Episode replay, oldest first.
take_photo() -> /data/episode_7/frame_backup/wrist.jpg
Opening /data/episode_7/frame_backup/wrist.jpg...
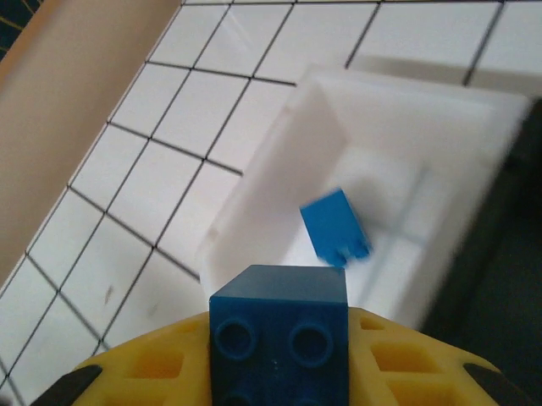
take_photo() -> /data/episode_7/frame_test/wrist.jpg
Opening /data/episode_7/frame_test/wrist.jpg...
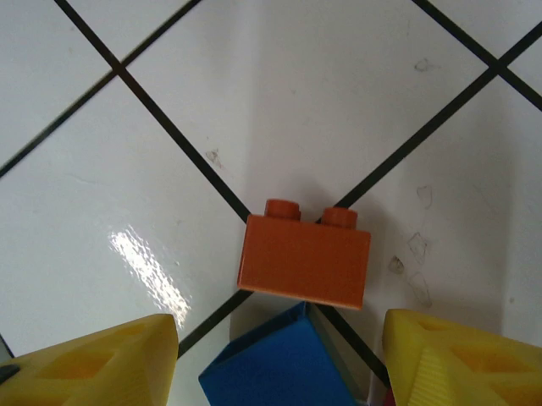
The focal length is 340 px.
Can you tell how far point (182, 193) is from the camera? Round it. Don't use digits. twelve centimetres
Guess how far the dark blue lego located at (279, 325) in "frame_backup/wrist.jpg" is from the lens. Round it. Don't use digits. seven centimetres
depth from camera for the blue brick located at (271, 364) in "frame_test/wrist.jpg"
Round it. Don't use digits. eight centimetres
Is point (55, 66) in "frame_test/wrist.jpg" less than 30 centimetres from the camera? yes
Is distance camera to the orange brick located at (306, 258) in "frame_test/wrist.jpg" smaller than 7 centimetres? no
